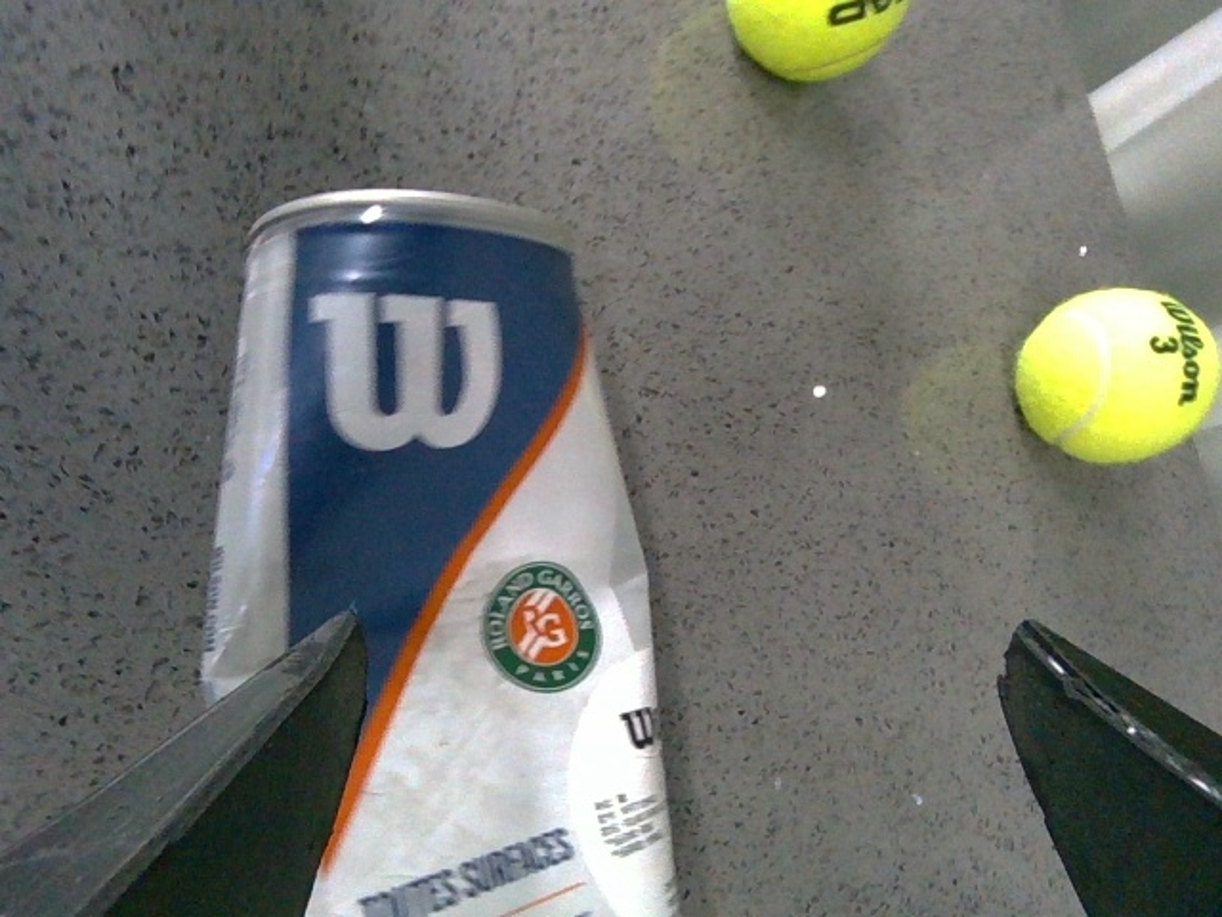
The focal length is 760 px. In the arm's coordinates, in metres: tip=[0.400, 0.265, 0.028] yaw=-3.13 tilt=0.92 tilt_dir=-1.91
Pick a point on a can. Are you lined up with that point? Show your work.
Can: pixel (430, 574)
Where the gripper would land if it went straight down: (507, 667)
Offset right in the image ≈ -0.019 m
Offset up in the image ≈ 0.017 m
Image right, in the arm's axes = (cos(yaw), sin(yaw)) = (cos(-3.13), sin(-3.13)) = (-1.000, -0.012)
Image up, in the arm's axes = (-sin(yaw), cos(yaw)) = (0.012, -1.000)
Move = offset right × image right + offset up × image up = -0.019 × (-1.000, -0.012) + 0.017 × (0.012, -1.000) = (0.019, -0.017) m
Target = tip + move = (0.400, 0.265) + (0.019, -0.017) = (0.419, 0.248) m
Distance to move = √(0.019² + (-0.017)²) = 0.025 m
Lined up (within 0.02 m)? 0.025 ≥ 0.02, so no
